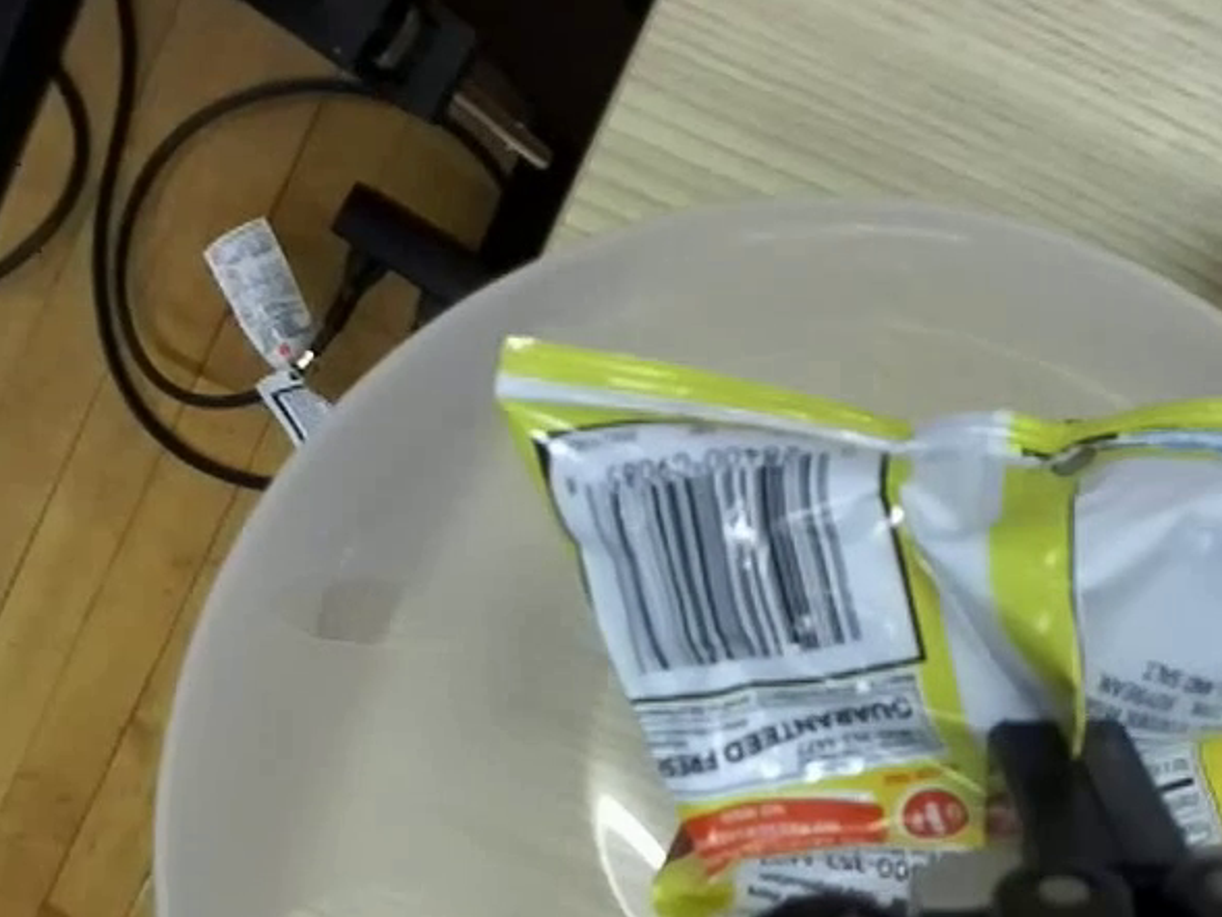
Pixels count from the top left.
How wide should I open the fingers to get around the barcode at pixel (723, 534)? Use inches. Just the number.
1.0
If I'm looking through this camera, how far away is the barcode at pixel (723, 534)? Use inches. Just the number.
6.7
